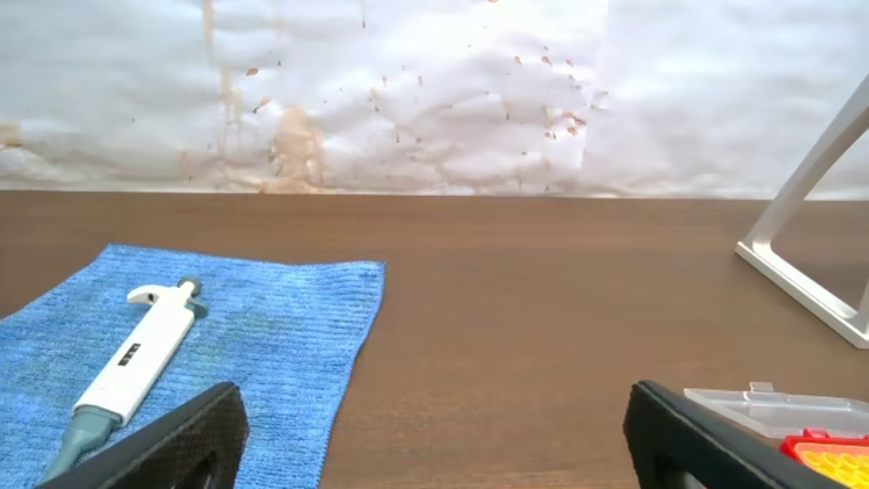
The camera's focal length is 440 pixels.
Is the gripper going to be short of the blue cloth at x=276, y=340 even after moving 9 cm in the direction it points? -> yes
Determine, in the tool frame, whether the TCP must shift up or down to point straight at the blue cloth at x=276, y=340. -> down
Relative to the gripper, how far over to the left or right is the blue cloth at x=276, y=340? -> left: 12.9 cm
